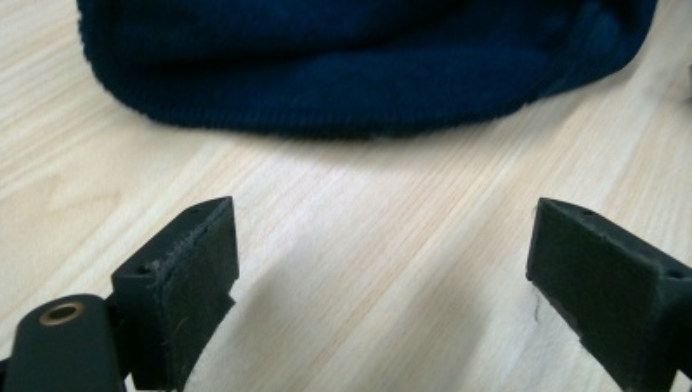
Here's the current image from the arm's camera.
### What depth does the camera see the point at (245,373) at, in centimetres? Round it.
11 centimetres.

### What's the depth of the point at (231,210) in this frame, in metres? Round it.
0.09 metres.

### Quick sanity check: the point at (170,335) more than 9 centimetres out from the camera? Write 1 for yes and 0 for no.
0

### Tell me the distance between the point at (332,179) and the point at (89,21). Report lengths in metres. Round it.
0.10 metres.

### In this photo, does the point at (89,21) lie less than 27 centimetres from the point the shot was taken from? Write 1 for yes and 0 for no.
1

